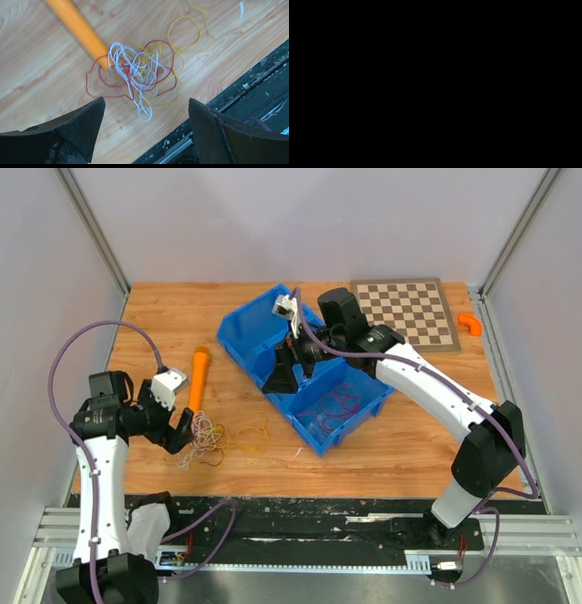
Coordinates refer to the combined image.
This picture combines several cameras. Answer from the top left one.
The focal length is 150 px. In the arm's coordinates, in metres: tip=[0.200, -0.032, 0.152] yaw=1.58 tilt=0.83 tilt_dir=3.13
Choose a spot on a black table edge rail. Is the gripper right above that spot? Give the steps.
Black table edge rail: pixel (227, 95)
Where the gripper would land: (143, 87)
Error right in the picture ~ 0.190 m
Error up in the picture ~ -0.019 m
Picture right, in the arm's axes = (cos(yaw), sin(yaw)) = (cos(1.58), sin(1.58)) = (-0.009, 1.000)
Picture up, in the arm's axes = (-sin(yaw), cos(yaw)) = (-1.000, -0.009)
Move = error right * picture right + error up * picture up = 0.190 * (-0.009, 1.000) + (-0.019) * (-1.000, -0.009) = (0.017, 0.190) m
Target = tip + move = (0.200, -0.032) + (0.017, 0.190) = (0.217, 0.158) m
Distance to move = sqrt(0.017**2 + 0.190**2) = 0.191 m
Lined up (within 0.02 m)? 0.191 >= 0.02, so no
